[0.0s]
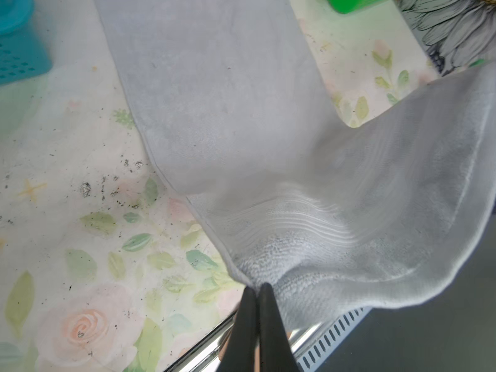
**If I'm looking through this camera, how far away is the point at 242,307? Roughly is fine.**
0.08m

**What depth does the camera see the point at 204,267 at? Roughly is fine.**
0.31m

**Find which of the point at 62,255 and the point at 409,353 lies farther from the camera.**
The point at 409,353

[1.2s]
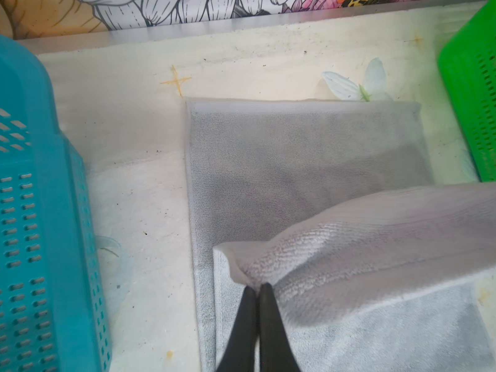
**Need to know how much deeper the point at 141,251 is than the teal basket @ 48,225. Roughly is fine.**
0.10m

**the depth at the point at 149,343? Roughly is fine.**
0.21m

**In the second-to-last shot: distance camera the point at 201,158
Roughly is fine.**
0.33m

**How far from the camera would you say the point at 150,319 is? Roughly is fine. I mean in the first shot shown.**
0.29m

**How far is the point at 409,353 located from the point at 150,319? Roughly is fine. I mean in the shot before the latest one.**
0.42m

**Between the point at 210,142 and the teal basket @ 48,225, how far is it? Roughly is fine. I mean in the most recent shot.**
0.15m

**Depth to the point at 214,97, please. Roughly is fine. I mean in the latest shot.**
0.25m

